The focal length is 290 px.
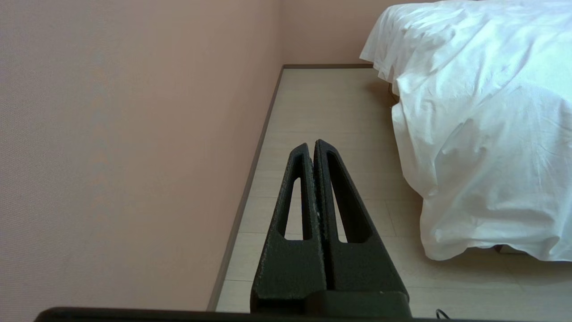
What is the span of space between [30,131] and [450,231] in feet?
2.770

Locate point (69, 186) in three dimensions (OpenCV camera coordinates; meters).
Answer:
(-0.234, 0.024, 0.311)

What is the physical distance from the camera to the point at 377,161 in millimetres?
1414

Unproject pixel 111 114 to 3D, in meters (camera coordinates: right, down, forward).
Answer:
(-0.230, -0.066, 0.379)

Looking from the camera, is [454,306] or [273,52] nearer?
[454,306]

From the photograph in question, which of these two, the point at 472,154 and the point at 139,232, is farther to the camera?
the point at 472,154

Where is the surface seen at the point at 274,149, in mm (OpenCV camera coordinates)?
(-66, -78, 1543)

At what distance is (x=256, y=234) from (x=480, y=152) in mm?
712

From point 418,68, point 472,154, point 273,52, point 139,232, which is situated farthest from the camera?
point 273,52

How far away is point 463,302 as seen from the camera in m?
0.778

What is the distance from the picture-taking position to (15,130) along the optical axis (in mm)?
253

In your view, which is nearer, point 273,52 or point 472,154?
point 472,154

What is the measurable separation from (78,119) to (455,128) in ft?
2.325

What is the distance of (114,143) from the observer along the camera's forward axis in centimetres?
38.6

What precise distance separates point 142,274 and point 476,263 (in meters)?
0.922

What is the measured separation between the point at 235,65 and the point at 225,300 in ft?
2.522

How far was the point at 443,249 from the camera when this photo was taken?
0.780m

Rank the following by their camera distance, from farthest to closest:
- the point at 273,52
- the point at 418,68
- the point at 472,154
the point at 273,52
the point at 418,68
the point at 472,154

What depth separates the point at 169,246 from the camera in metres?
0.543

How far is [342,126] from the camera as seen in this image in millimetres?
1769

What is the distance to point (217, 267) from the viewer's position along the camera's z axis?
825 mm

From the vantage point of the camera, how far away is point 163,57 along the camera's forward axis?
51.4 cm

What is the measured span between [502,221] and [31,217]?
828 mm
